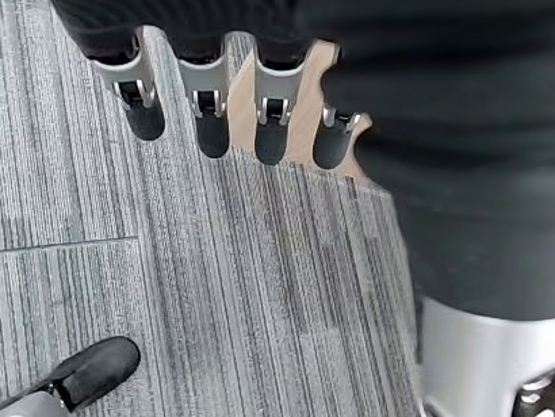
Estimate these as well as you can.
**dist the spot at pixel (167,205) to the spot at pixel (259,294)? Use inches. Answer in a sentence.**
A straight line from the spot at pixel (167,205) to the spot at pixel (259,294) would be 7.9in long.

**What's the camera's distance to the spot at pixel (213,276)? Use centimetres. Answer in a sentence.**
The spot at pixel (213,276) lies at roughly 63.9cm from the camera.

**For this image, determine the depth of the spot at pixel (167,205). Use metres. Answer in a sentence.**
In camera coordinates, the spot at pixel (167,205) has a depth of 0.643m.

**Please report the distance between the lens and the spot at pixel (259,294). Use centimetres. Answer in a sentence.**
The spot at pixel (259,294) is at a depth of 66.2cm.

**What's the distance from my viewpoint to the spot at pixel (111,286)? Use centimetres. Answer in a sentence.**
The camera sees the spot at pixel (111,286) at a depth of 57.4cm.

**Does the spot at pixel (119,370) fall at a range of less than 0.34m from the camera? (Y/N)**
N.

